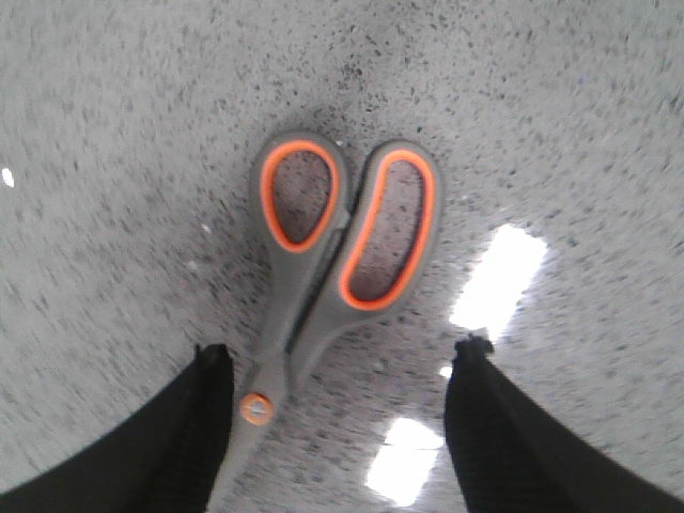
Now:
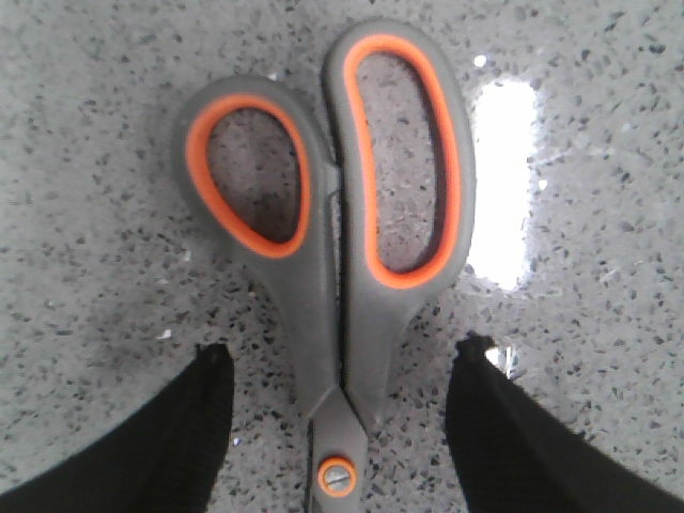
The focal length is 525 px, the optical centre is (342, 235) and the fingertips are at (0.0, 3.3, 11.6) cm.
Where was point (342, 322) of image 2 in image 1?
[305, 312]
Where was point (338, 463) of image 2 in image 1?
[262, 401]
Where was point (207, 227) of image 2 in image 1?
[252, 211]
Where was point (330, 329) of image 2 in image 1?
[297, 312]
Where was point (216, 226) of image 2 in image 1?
[258, 213]
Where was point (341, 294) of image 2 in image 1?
[313, 295]
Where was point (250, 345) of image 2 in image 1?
[240, 299]
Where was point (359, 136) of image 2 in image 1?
[372, 203]
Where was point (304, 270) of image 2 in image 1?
[298, 267]
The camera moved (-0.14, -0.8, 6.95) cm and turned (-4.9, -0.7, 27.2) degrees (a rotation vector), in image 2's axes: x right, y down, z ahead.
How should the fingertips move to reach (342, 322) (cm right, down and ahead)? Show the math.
In image 1: (305, 312)
Lens distortion: small
Corrected for the turn = (305, 312) rotated by (4.9, 0.7, -27.2) degrees = (340, 275)
Parallax in y = 275 - 322 = -47 px
Pixels from centre = 275 - 235 = 40 px
Depth = (focal length * move down - pixels from centre * move ahead) / parallax = (525 * (-0.8) - 40 * 6.95) / (-47) = (-420 - 278) / (-47) = -698 / (-47) = 14.9 cm
Right of the camera = (x - centre x) * depth / focal length = (342 - 342) * 14.9 / 525 = 0.0 cm
Down from the camera = (y - centre y) * depth / focal length = (322 - 235) * 14.9 / 525 = 2.5 cm
Offset = (right, down, depth) - fingertips = (0.0, 2.5, 14.9) - (0.0, 3.3, 11.6) = (0.0, -0.8, 3.3) cm
Would the fingertips close on that exact spot? no
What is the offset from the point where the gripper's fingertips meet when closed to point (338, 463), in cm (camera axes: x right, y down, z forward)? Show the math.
In image 1: (262, 401)
Lens distortion: small
Corrected for the turn = (262, 401) rotated by (4.9, 0.7, -27.2) degrees = (342, 370)
Parallax in y = 370 - 463 = -93 px
Pixels from centre = 370 - 235 = 135 px
Depth = (focal length * move down - pixels from centre * move ahead) / parallax = (525 * (-0.8) - 135 * 6.95) / (-93) = (-420 - 938.25) / (-93) = -1358.25 / (-93) = 14.6 cm
Right of the camera = (x - centre x) * depth / focal length = (338 - 342) * 14.6 / 525 = -0.1 cm
Down from the camera = (y - centre y) * depth / focal length = (463 - 235) * 14.6 / 525 = 6.3 cm
Offset = (right, down, depth) - fingertips = (-0.1, 6.3, 14.6) - (0.0, 3.3, 11.6) = (-0.1, 3.0, 3.0) cm
Would the fingertips close on that exact spot? no
